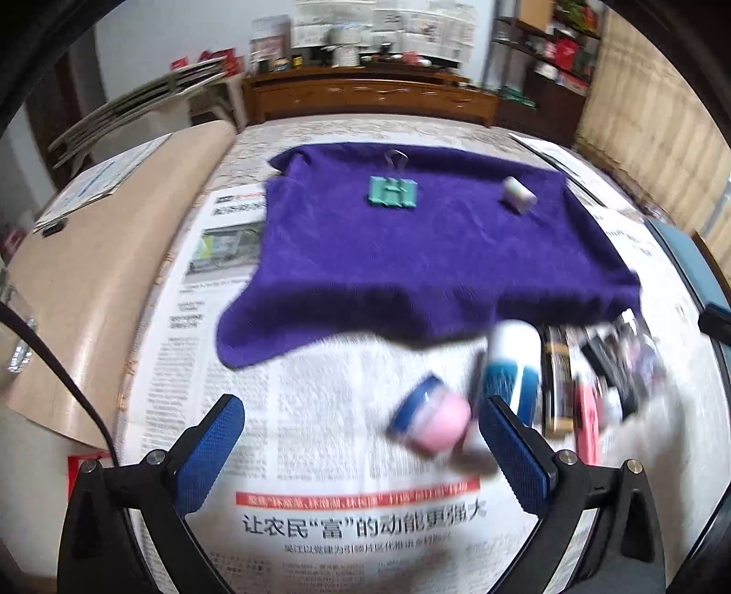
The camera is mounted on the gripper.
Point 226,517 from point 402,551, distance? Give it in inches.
About 3.8 in apart.
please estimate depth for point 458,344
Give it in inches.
About 6.9 in from the camera.
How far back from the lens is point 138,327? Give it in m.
Approximately 0.175 m.
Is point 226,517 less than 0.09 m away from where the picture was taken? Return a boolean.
false
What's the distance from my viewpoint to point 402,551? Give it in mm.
Looks like 107 mm.
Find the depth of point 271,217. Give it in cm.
Around 18.9 cm.
